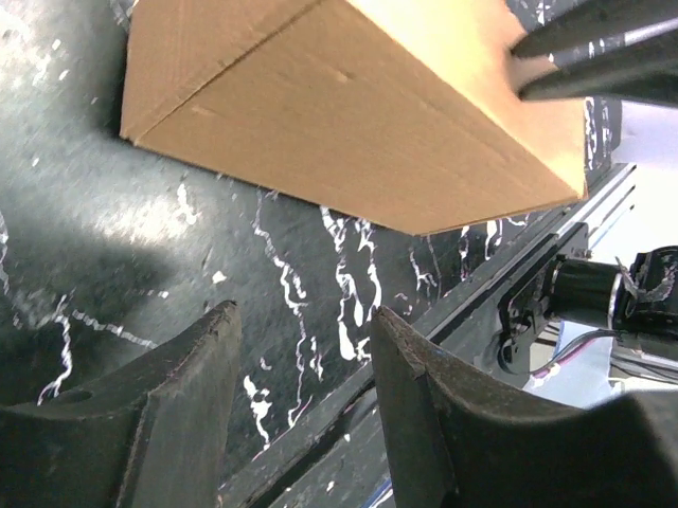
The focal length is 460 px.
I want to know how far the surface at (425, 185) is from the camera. 190 millimetres
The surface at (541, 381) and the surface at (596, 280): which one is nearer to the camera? The surface at (596, 280)
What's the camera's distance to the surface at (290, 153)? 162 millimetres
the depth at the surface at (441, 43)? 121 millimetres
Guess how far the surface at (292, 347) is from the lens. 234 millimetres
